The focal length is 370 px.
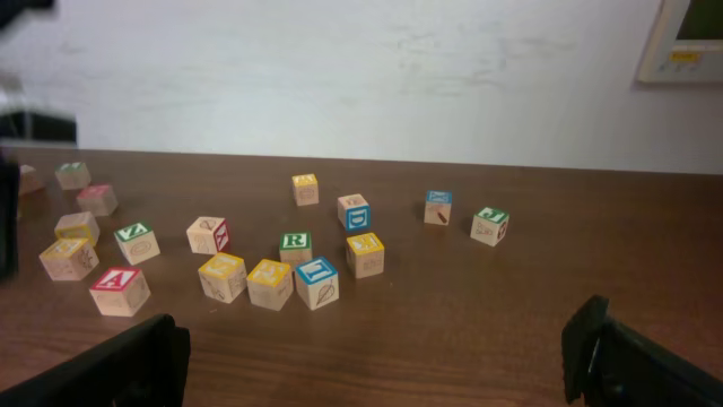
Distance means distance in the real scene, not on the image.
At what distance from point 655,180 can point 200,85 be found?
0.759m

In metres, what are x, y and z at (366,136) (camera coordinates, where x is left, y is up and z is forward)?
(-0.014, 0.113, 0.632)

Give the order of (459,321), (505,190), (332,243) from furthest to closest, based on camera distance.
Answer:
(505,190) → (332,243) → (459,321)

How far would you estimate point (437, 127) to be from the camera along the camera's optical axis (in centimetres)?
61.3

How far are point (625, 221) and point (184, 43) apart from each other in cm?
69.5

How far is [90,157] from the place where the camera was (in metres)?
0.657

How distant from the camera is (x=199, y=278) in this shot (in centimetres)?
37.4

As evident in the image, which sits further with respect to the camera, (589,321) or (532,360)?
(532,360)

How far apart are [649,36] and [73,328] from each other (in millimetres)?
776

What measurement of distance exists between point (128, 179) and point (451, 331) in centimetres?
53.7

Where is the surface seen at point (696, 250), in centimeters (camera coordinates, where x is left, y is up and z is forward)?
(-39.3, -5.6, 42.2)

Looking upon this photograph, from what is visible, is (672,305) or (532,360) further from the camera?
(672,305)

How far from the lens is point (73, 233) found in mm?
407

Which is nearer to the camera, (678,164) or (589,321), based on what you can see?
(589,321)

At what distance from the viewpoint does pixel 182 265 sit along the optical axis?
391mm

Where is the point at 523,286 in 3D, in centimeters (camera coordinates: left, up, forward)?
(-16.6, -8.5, 36.7)

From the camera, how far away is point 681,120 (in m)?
0.571

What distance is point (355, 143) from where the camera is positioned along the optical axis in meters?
0.641

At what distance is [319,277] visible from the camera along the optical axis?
32.6 centimetres

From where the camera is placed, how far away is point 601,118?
58.1cm

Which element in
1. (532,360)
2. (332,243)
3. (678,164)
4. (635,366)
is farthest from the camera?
(678,164)

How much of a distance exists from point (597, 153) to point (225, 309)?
61.7cm

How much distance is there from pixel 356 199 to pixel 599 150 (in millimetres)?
440
